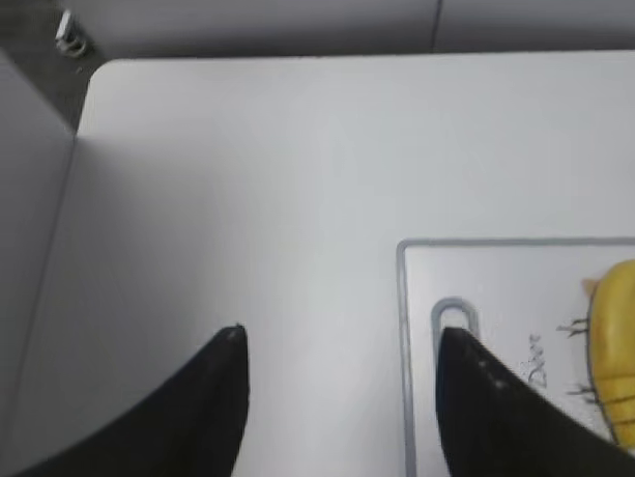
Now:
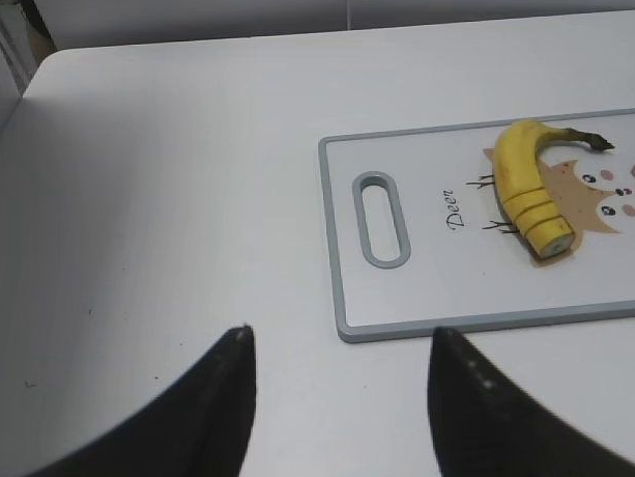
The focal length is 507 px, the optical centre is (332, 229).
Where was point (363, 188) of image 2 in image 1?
[442, 318]
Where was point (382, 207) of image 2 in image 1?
hidden
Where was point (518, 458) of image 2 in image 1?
on the gripper
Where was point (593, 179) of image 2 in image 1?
out of view
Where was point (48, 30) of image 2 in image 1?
[91, 36]
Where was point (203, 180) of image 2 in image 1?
[275, 285]
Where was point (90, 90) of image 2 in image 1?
[148, 132]
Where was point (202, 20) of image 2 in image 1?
[266, 24]
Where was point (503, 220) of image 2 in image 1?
[590, 385]
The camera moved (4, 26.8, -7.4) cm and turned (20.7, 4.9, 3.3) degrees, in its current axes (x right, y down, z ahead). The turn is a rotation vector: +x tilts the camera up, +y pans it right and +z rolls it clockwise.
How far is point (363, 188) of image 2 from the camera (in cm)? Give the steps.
In image 1: (442, 318)
Lens distortion: small
Without the rotation = (442, 318) rotated by (-20.7, -4.9, -3.3) degrees = (420, 519)
Disparity in y = 519 - 188 = 331 px
Pixels from centre = 519 - 229 = 290 px
Depth = (focal length * move down - pixels from centre * move ahead) / disparity = (507 * 26.8 - 290 * (-7.4)) / 331 = (13587.6 - (-2146)) / 331 = 15733.6 / 331 = 47.5 cm
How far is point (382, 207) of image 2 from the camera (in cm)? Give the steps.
In image 1: hidden, so can't triangulate
Depth ~ 45.8 cm
